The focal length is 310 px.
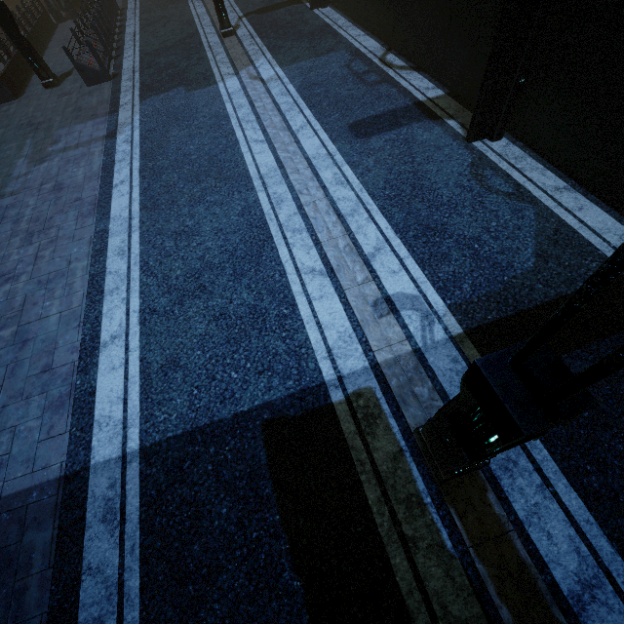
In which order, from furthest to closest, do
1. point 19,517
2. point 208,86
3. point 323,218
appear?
point 208,86
point 323,218
point 19,517

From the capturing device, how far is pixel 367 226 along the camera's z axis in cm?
620

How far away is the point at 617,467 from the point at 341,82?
36.4ft

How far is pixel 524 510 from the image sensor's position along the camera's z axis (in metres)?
3.51

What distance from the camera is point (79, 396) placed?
5012 mm

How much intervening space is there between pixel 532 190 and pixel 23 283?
34.9ft

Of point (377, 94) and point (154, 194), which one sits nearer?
point (154, 194)

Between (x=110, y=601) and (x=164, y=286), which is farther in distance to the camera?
(x=164, y=286)

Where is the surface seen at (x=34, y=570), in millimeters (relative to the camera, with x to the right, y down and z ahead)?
(-3384, 3158, 3807)

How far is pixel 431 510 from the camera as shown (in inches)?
143

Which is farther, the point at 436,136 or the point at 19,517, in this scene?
the point at 436,136

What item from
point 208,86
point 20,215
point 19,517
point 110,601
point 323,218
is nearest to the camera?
point 110,601

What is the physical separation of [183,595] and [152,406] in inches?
93.1

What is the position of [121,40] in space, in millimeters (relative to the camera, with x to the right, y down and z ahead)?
(-9255, -13184, 15148)

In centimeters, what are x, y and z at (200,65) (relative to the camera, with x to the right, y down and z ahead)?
(-429, -946, 1199)

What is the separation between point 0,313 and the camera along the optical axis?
625 centimetres

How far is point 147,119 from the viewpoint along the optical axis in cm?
1009

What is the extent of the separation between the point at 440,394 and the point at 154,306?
5.09 metres

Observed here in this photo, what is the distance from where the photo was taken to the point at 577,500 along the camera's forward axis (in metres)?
3.48

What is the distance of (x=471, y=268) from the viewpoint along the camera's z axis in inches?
210

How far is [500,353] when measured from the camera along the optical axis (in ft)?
6.37

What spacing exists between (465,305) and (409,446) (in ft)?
7.79

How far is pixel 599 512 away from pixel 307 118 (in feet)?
32.4
